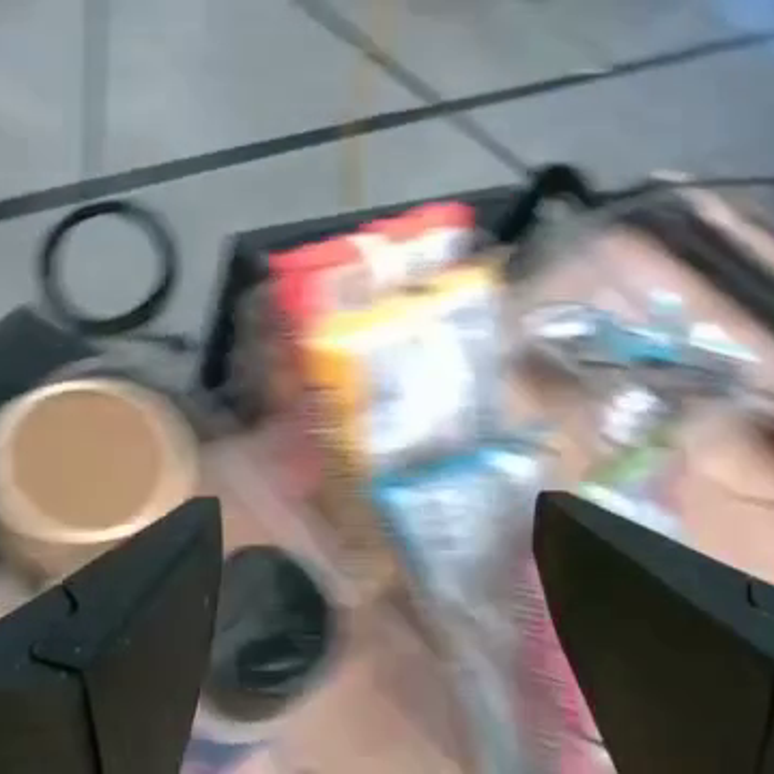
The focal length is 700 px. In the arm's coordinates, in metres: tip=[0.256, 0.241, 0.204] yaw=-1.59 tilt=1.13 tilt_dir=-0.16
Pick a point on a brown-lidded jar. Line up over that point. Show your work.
Brown-lidded jar: at (72, 456)
Spot straight below the gripper: (220, 745)
Offset right in the image ~ -0.056 m
Offset up in the image ~ 0.067 m
Image right, in the arm's axes = (cos(yaw), sin(yaw)) = (cos(-1.59), sin(-1.59)) = (-0.019, -1.000)
Image up, in the arm's axes = (-sin(yaw), cos(yaw)) = (1.000, -0.019)
Move = offset right * image right + offset up * image up = -0.056 * (-0.019, -1.000) + 0.067 * (1.000, -0.019) = (0.068, 0.055) m
New position = tip + move = (0.256, 0.241) + (0.068, 0.055) = (0.324, 0.296) m
Distance to move = sqrt(0.068**2 + 0.055**2) = 0.087 m
Already lined up (within 0.02 m)? 0.087 >= 0.02, so no
